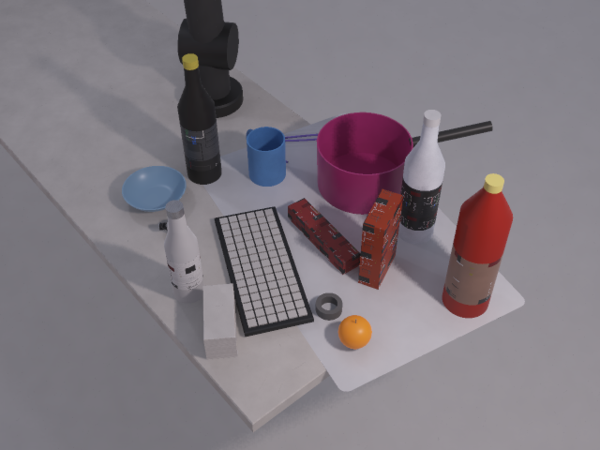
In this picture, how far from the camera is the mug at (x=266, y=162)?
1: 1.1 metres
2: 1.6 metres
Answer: 2
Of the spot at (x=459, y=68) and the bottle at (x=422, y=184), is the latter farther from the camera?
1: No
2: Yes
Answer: 1
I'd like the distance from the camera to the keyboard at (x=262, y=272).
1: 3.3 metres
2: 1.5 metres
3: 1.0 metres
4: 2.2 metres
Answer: 2
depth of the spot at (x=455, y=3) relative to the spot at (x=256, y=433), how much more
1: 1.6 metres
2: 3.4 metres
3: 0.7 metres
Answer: 1
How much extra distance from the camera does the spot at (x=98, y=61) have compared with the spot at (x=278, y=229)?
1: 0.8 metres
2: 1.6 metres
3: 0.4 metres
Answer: 3
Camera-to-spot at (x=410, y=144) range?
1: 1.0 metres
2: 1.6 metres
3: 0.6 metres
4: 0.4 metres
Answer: 2
